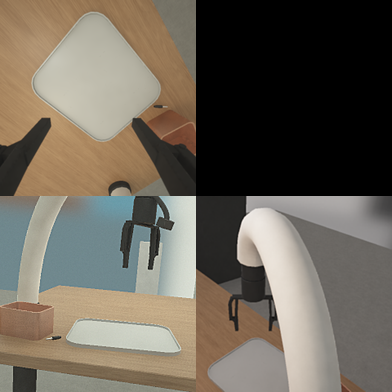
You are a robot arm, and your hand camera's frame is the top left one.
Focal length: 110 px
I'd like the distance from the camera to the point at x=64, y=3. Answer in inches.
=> 9.5 inches.
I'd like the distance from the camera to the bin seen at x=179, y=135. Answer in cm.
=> Close to 39.3 centimeters.
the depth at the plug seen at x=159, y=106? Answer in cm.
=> About 34.1 centimeters.
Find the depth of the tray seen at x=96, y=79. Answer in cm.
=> I'd say 29.9 centimeters.
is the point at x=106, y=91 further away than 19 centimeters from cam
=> yes
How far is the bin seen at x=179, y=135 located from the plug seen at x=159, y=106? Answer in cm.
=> Just about 15.1 centimeters.
